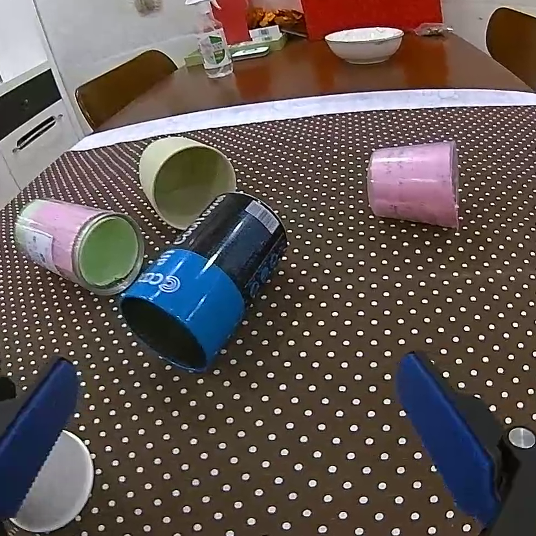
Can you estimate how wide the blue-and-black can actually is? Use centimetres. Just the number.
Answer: 5.9
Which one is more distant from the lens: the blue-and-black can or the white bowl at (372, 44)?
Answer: white bowl
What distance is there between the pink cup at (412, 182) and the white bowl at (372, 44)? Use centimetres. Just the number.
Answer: 54.8
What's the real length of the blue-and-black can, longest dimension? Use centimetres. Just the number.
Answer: 12.2
